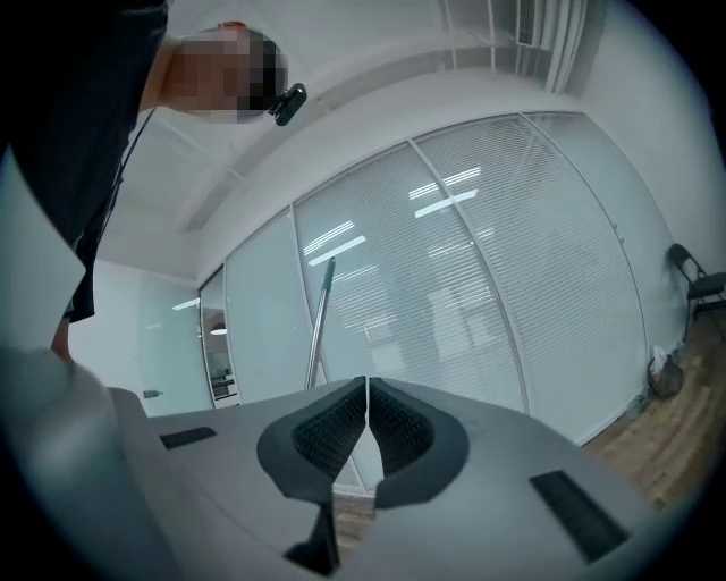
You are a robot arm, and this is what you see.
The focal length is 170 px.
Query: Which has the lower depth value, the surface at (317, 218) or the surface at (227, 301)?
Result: The surface at (317, 218)
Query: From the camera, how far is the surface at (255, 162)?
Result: 1595 mm
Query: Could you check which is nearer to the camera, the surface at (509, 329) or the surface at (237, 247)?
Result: The surface at (509, 329)
